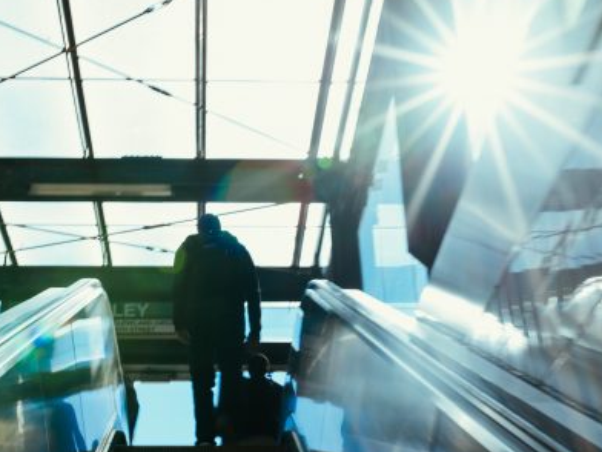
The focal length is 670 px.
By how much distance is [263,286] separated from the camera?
43.1 ft

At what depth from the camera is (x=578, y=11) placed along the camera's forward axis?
2600 millimetres

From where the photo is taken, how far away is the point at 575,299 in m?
2.30

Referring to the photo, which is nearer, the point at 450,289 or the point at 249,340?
the point at 450,289

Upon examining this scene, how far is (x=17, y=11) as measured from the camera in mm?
7793

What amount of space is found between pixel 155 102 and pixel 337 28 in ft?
9.04

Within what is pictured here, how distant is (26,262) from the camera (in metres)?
12.9

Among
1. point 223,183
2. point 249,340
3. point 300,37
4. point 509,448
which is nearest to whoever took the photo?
point 509,448

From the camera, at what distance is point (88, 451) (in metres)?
4.01

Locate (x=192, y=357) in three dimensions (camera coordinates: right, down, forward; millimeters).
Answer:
(-909, 1097, 5554)

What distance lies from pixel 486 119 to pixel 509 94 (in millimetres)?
797

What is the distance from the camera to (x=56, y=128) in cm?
960

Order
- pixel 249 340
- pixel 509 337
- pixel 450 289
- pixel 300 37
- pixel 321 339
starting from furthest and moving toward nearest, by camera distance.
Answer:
pixel 300 37
pixel 249 340
pixel 321 339
pixel 450 289
pixel 509 337

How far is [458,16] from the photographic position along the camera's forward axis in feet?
18.4

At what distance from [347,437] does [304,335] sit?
2.19 meters

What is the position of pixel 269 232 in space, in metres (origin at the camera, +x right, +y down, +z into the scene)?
(-0.61, 0.13, 12.70)

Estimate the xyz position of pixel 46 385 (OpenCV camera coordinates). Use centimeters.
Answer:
(-132, 83, 337)

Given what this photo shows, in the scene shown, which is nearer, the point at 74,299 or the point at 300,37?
the point at 74,299

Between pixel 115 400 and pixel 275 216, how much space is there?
6501 mm

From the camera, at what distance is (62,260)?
12889mm

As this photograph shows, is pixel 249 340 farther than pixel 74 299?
Yes

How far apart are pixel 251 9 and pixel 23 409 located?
6482 millimetres

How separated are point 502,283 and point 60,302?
253cm
